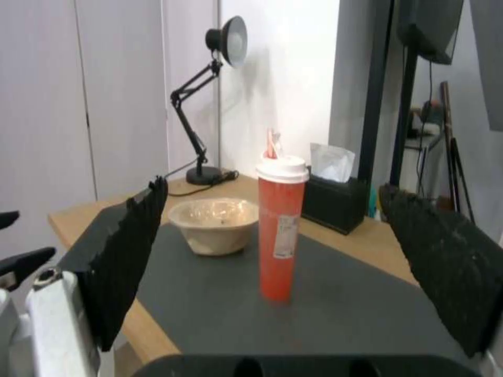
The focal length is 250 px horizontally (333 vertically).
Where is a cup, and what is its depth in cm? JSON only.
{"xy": [283, 176], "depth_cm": 39.3}
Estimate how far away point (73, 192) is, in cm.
109.1
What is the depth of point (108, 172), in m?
1.20
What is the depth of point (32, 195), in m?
0.98
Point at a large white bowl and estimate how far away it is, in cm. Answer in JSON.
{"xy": [228, 228], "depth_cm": 51.8}
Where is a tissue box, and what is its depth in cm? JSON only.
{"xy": [334, 204], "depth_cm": 68.8}
